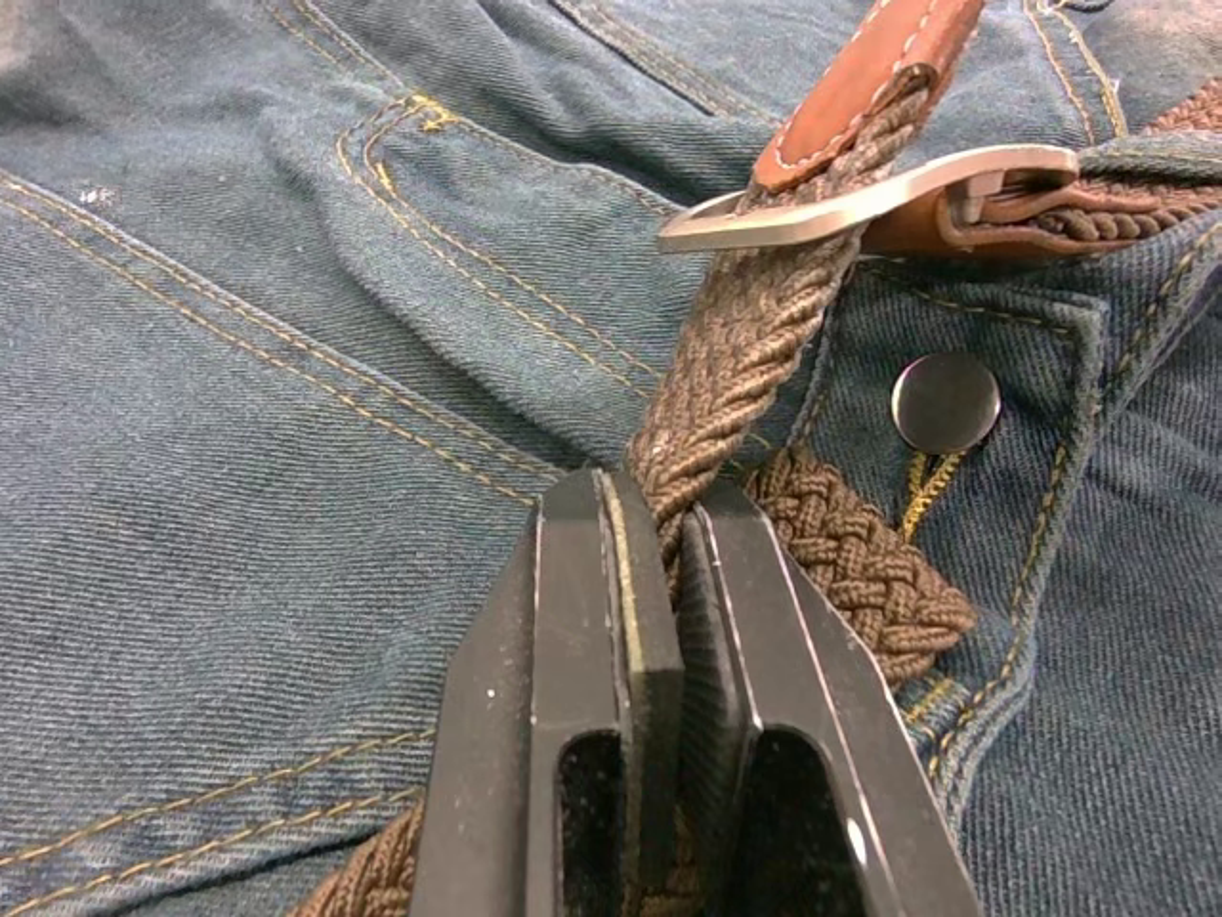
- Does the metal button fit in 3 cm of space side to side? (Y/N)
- Y
